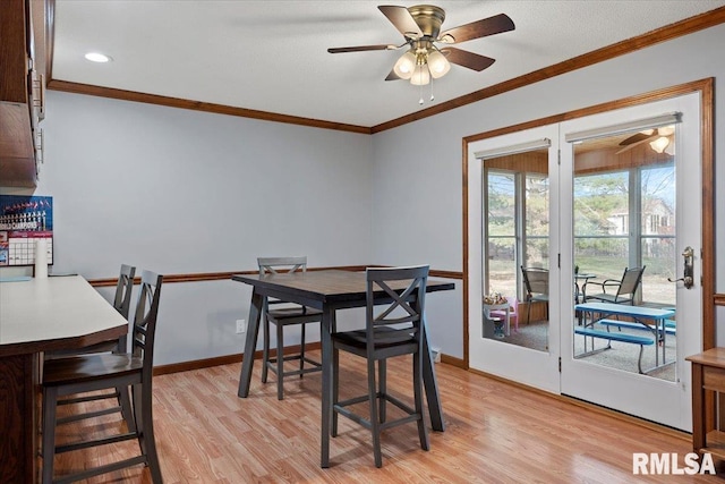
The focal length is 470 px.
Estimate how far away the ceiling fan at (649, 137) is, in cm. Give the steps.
Edges: (618, 143), (673, 144)
Real span ≈ 32.3 cm
Apparent span = √((673 − 618)² + (144 − 143)²) = 55 px
Distance = focal length × real span ÷ apparent span = 470 × 32.3 ÷ 55 = 276.0 cm
